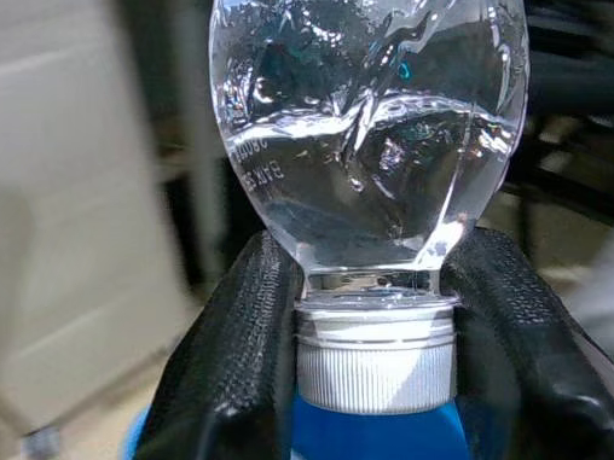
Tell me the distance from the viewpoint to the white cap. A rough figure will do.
72 mm
